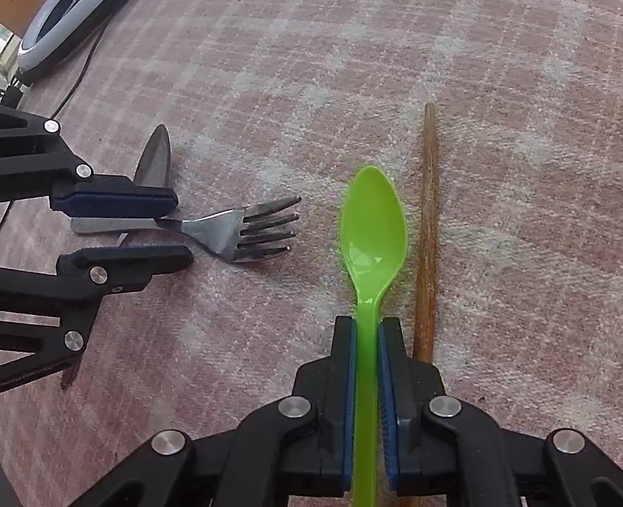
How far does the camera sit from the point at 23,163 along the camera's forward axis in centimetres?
12.9

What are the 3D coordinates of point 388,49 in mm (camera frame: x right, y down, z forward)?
(33, -90, 160)

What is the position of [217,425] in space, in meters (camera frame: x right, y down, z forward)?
(-0.040, 0.071, 0.153)

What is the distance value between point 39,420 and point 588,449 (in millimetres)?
297

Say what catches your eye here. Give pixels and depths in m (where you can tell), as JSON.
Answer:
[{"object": "lime-green plastic spoon", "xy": [375, 238], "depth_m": 0.130}, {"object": "pink-and-white checked woven cloth", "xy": [487, 41], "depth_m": 0.140}, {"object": "black cable", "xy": [81, 74]}]

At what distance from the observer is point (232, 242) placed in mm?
166

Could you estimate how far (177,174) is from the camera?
0.20 m

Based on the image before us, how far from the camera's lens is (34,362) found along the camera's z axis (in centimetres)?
10.5

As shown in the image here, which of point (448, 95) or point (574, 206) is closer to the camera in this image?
point (574, 206)

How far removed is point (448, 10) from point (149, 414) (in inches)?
9.19

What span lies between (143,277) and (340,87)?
117 mm

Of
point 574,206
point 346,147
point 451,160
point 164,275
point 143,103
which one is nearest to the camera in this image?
point 574,206

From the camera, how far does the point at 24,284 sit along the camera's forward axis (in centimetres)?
11.2

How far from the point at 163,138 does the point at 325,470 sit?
177 millimetres

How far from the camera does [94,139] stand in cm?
25.0

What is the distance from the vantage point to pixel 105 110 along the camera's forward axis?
10.04 inches

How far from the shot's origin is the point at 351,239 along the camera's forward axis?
134 mm

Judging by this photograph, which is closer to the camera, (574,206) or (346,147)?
(574,206)
